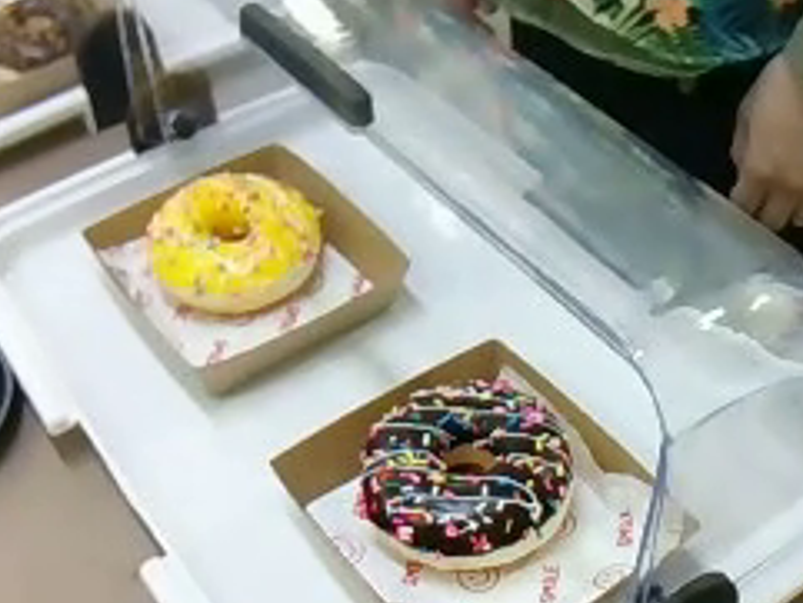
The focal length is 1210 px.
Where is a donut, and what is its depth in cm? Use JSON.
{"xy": [464, 488], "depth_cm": 50.7}
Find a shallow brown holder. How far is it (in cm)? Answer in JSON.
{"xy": [351, 231], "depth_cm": 64.1}
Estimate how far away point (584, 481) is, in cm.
53.0
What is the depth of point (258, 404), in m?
0.581
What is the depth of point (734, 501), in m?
0.445
